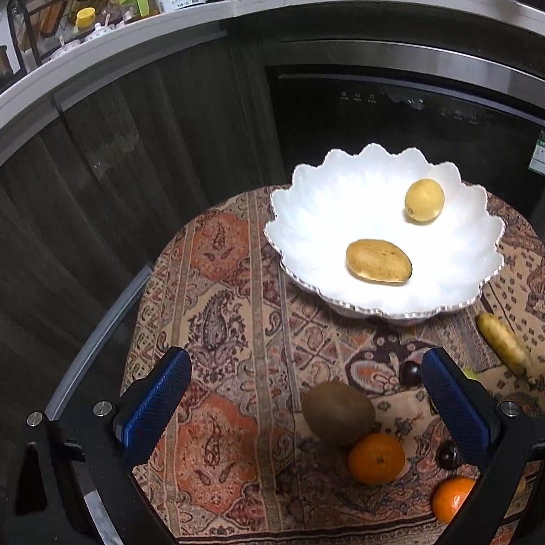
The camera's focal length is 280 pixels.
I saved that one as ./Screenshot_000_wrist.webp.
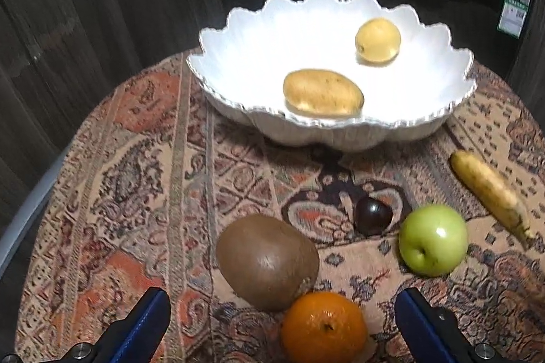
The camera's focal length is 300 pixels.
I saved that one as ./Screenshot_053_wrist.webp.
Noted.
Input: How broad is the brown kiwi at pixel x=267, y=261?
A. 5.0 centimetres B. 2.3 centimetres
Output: A.
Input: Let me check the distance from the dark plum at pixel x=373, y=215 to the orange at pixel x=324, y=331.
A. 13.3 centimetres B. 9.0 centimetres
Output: B.
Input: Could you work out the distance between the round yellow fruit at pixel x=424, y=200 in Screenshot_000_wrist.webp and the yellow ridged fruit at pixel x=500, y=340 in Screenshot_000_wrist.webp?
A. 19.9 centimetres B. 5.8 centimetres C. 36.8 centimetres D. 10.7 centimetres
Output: A.
